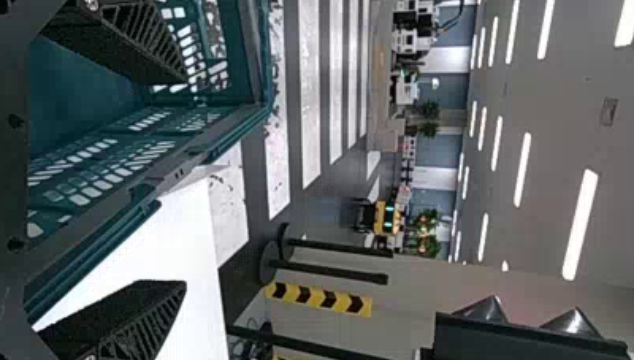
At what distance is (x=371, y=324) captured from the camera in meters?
2.398

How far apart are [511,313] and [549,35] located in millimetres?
4546

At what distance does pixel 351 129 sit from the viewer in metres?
5.007

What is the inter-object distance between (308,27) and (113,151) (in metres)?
3.002

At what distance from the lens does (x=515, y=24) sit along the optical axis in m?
6.944

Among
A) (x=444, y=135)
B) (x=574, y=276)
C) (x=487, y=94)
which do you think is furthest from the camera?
(x=444, y=135)

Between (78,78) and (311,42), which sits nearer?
(78,78)

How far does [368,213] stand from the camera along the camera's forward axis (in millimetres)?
5878

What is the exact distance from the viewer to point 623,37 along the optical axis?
10.019 feet

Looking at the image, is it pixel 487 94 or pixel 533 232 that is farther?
pixel 487 94

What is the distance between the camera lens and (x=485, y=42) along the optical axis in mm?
10298

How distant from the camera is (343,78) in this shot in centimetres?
429.4

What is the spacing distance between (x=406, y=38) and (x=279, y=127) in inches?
261.80

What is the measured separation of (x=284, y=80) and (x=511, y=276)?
2.351 meters

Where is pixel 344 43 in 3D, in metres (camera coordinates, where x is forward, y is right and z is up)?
(4.263, 0.343, 1.691)

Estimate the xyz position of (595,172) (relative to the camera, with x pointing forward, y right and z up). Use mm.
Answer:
(3367, 2741, 78)

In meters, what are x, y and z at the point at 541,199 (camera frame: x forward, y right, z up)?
(4.744, 3.111, -0.264)

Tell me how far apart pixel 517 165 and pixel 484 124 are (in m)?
3.841

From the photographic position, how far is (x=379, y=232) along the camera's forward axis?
576.6 centimetres

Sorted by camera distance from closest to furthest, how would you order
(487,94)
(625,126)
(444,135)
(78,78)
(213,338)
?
(78,78) → (213,338) → (625,126) → (487,94) → (444,135)

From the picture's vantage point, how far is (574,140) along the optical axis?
12.726ft

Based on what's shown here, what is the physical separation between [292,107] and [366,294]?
1559mm

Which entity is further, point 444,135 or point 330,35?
point 444,135
